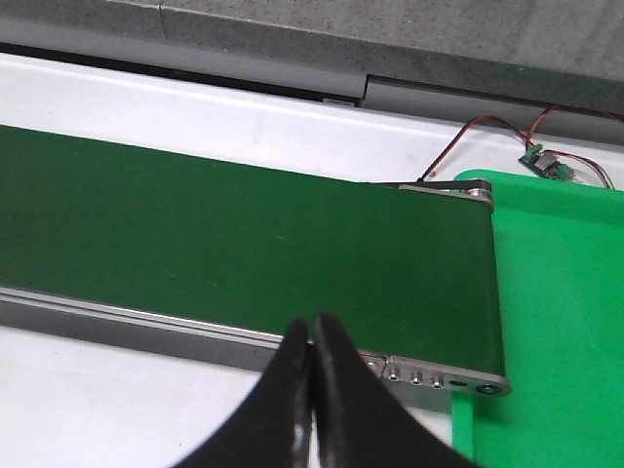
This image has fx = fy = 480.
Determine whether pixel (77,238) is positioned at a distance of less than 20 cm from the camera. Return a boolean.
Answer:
false
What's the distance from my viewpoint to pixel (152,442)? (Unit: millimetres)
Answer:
roughly 333 mm
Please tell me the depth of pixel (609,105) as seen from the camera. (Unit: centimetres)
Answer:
roughly 49.7 cm
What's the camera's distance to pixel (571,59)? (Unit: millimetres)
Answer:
roughly 491 mm
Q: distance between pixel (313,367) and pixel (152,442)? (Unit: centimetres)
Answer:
roughly 29.4 cm
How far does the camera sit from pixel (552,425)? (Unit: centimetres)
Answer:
roughly 35.4 cm
